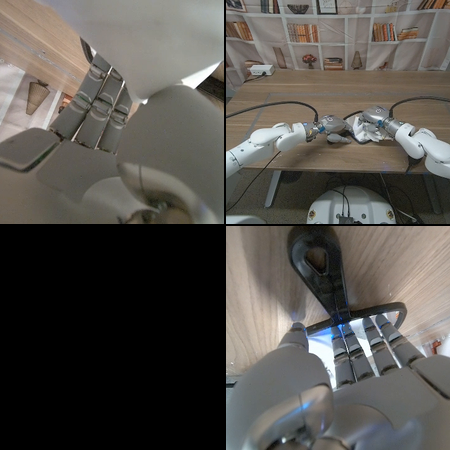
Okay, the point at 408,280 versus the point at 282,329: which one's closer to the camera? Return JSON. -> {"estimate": "point at 408,280"}
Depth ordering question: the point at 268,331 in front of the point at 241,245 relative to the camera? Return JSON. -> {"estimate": false}
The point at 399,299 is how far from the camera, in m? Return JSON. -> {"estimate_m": 0.167}
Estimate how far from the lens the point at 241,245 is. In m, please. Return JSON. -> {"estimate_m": 0.078}
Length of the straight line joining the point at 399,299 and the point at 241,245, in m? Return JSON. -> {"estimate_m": 0.155}
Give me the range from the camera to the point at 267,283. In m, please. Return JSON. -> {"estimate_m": 0.104}
